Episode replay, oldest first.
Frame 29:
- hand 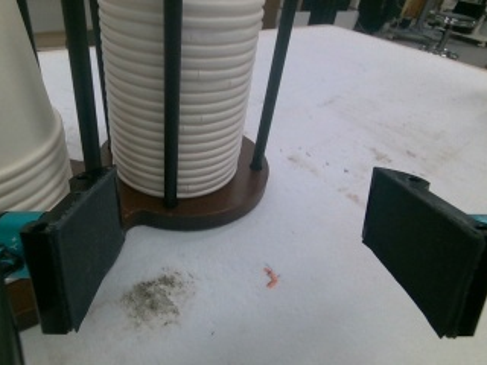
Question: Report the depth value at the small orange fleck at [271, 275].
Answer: 6.2 in

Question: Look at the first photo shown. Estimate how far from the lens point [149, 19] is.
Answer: 4.9 in

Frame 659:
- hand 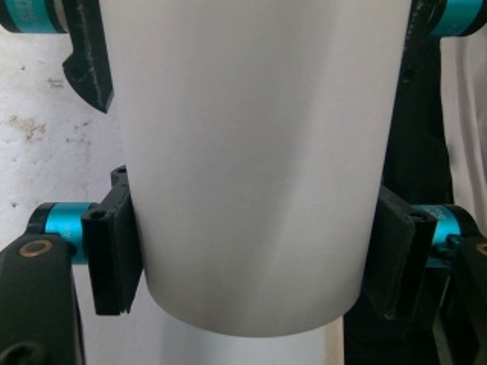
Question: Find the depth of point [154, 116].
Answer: 2.5 in

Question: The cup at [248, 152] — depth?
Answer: 2.4 in

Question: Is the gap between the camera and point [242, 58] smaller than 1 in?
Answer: no

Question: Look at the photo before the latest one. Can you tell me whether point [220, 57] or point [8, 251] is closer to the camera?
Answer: point [8, 251]

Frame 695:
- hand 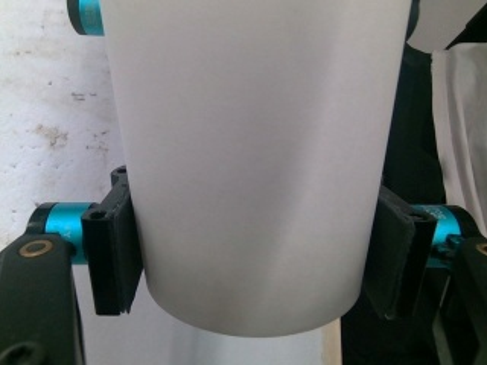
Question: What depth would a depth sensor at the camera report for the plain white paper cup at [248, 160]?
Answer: 2.5 in

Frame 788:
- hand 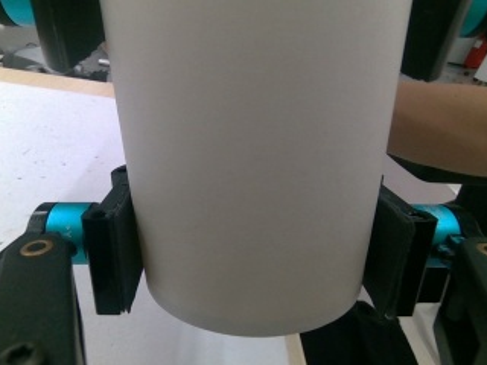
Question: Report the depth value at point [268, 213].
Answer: 2.6 in

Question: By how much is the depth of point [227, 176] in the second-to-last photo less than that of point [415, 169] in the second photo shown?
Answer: 10.6 in

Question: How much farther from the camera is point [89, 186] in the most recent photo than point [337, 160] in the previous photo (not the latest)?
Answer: 8.9 in

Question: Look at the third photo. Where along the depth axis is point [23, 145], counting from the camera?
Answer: 7.7 in

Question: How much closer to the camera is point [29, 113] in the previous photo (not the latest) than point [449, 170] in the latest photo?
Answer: 5.2 in

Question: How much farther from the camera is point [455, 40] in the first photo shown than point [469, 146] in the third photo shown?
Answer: 134.5 in

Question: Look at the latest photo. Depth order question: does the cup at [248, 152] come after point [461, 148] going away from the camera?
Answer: no

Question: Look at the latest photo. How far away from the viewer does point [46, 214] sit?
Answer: 3.1 in

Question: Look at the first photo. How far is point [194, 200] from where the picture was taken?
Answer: 6.9 in

